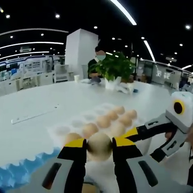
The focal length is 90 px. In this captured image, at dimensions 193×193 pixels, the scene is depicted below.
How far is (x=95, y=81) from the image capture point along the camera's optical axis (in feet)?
2.89

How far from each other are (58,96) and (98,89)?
326 millimetres

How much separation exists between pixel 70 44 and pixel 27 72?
205.8cm

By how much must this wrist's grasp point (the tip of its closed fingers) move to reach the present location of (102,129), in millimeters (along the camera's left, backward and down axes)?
(-17, -97, 34)

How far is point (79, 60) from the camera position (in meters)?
2.92

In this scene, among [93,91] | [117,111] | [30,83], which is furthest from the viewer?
[30,83]

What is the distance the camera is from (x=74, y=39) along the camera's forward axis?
2778 mm

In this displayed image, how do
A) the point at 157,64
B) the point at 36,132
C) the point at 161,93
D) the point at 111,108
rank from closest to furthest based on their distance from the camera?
the point at 36,132, the point at 111,108, the point at 161,93, the point at 157,64

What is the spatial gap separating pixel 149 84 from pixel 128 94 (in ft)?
3.11

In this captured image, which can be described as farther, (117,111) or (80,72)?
(80,72)

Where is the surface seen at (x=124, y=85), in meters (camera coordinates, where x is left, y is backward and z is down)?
(-0.238, -0.698, -0.092)

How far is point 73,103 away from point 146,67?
20.783 ft

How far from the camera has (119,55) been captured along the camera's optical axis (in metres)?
0.59

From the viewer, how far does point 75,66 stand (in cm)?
298.5

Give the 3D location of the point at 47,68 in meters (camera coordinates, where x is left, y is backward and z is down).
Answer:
(1.852, -2.711, -1.045)

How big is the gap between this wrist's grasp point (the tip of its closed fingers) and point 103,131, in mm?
98

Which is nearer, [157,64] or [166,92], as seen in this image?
[166,92]

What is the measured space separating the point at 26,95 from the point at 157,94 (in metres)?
1.19

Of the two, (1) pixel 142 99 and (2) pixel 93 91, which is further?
(2) pixel 93 91

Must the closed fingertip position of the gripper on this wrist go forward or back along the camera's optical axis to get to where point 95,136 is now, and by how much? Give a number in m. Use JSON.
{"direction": "back", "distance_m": 0.019}

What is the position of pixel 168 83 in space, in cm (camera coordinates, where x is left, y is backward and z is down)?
(-500.3, -429.9, -97.5)

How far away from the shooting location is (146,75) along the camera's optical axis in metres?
5.27

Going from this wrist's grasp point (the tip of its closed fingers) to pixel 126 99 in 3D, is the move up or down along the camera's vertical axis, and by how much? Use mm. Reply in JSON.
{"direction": "up", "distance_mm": 32}

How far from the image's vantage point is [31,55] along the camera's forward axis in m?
4.13

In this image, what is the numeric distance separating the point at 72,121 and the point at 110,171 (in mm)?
178

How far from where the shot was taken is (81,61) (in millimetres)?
3002

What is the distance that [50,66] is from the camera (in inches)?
110.23
